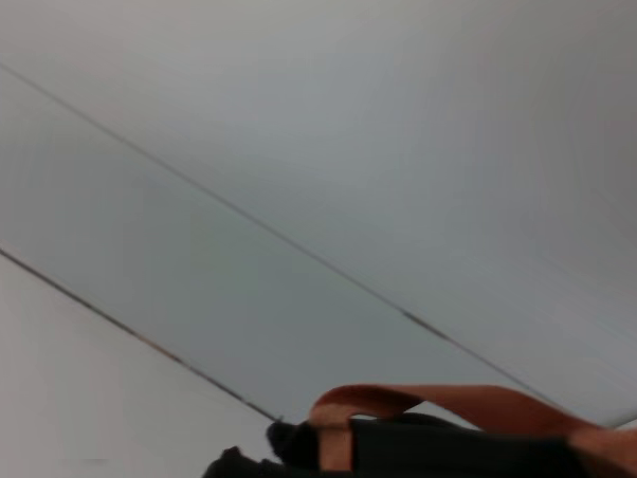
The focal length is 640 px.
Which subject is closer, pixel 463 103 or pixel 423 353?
pixel 463 103

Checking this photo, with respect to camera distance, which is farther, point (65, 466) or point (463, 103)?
point (65, 466)

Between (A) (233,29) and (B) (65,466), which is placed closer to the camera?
(A) (233,29)

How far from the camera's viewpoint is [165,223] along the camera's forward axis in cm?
68.5

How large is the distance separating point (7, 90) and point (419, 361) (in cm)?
48.9

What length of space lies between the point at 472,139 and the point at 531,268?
12.1 cm

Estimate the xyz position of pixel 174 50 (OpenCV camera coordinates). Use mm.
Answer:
(-110, -145, 496)

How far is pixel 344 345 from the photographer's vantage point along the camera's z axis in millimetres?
691

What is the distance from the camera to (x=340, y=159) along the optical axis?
49.6 cm

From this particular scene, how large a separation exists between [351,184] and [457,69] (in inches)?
5.67

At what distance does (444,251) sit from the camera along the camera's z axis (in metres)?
0.514

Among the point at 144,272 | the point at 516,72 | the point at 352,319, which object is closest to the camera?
the point at 516,72

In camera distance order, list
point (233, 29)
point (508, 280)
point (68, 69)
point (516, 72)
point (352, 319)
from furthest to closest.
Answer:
1. point (352, 319)
2. point (68, 69)
3. point (508, 280)
4. point (233, 29)
5. point (516, 72)

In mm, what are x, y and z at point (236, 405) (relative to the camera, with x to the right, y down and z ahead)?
(-116, 237, 915)

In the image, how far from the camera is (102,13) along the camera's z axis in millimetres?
506

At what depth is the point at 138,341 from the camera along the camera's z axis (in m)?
0.923

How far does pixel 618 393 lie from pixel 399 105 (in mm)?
316

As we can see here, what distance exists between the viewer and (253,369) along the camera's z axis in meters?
0.835

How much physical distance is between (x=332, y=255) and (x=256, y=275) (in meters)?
0.117

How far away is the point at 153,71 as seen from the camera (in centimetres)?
52.5

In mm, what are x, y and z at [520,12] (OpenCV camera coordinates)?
(109, -123, 349)

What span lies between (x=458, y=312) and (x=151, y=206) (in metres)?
0.333

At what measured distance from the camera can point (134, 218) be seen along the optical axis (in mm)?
705
